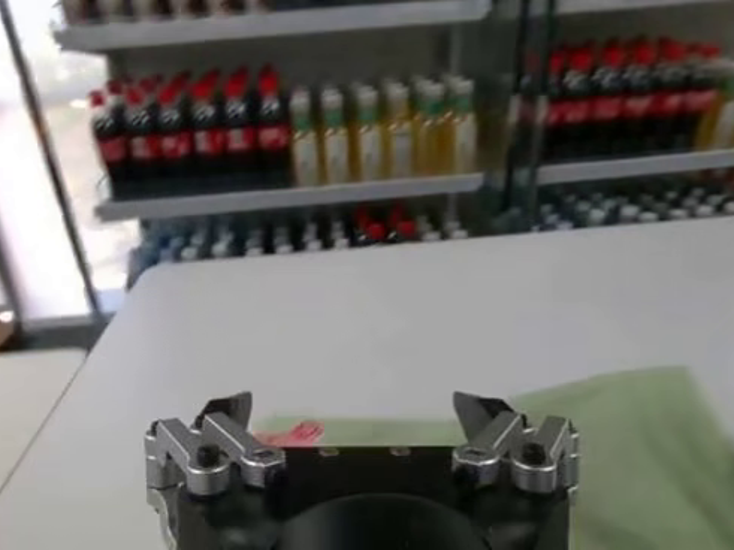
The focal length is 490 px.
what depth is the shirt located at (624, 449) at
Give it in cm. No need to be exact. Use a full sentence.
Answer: The shirt located at (624, 449) sits 33 centimeters from the camera.
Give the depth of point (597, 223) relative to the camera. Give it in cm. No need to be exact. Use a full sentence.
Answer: From the lens, point (597, 223) is about 127 centimeters away.
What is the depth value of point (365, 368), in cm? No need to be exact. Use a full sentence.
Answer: Measured from the camera, point (365, 368) is 42 centimeters away.
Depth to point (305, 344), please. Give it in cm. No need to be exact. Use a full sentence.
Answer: Measured from the camera, point (305, 344) is 45 centimeters away.
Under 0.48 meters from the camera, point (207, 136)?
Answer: no
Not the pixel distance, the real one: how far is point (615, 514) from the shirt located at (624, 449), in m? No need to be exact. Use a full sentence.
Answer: The actual distance between point (615, 514) and the shirt located at (624, 449) is close to 0.06 meters.
